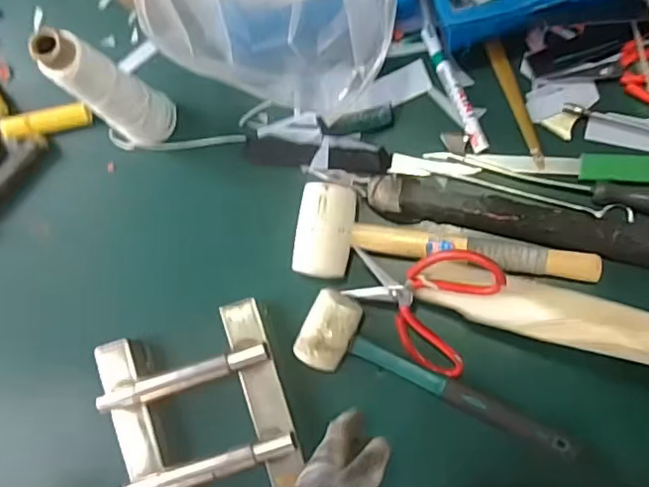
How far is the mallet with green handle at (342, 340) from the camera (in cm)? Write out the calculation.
Edges: (320, 290), (575, 455)
Real size across the line of sight ≈ 29.7 cm
Apparent size = √((575 − 320)² + (455 − 290)²) = 304 px
Focal length ≈ 580 px
Distance from the camera = focal length × real size ÷ apparent size = 580 × 29.7 ÷ 304 = 56.7 cm
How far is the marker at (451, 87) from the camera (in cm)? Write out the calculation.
Edges: (423, 25), (484, 151)
Real size across the line of sight ≈ 14.3 cm
Apparent size = √((484 − 423)² + (151 − 25)²) = 140 px
Distance from the camera = focal length × real size ÷ apparent size = 580 × 14.3 ÷ 140 = 59.2 cm
